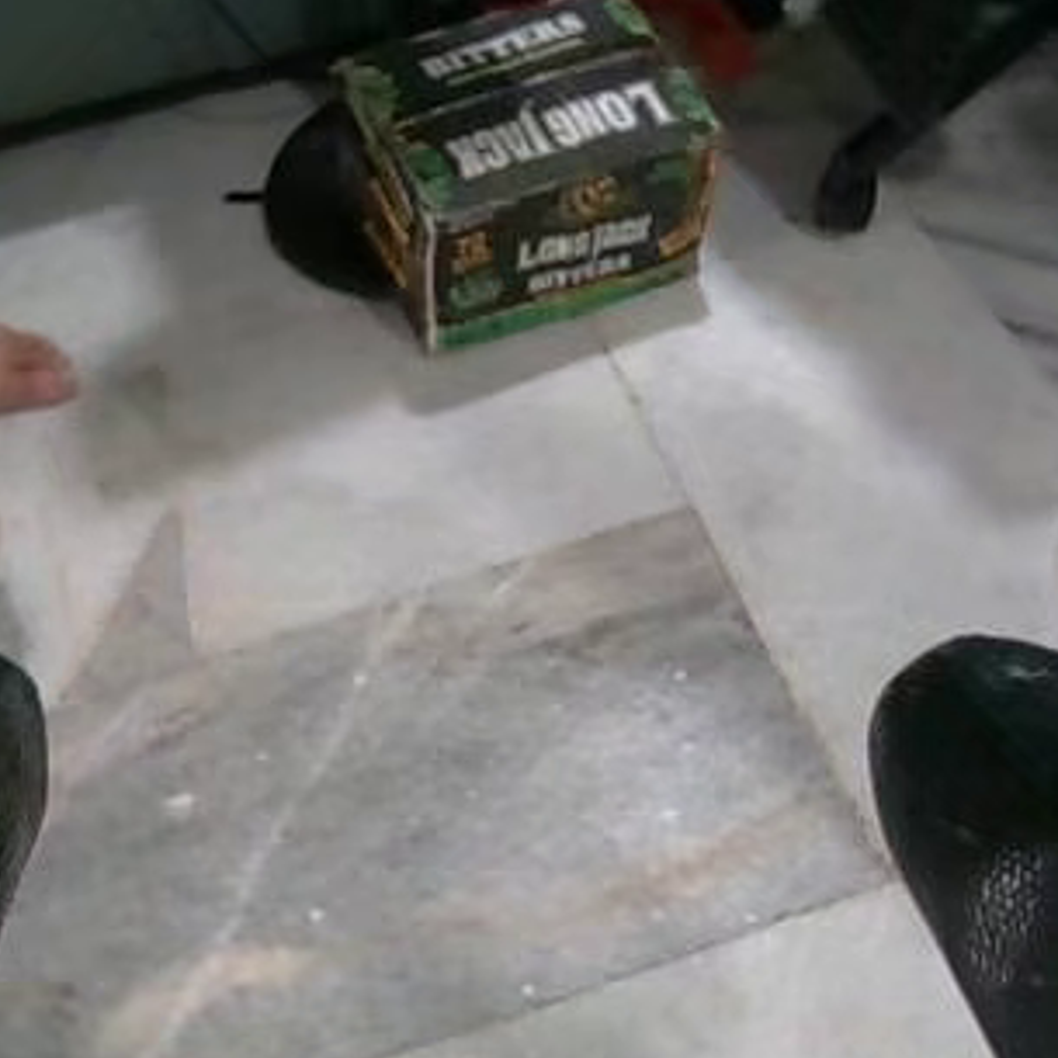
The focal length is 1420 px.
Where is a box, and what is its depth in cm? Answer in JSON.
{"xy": [539, 143], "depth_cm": 98.9}
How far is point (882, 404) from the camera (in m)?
1.02
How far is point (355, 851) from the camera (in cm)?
85.6
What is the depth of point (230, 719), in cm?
91.8
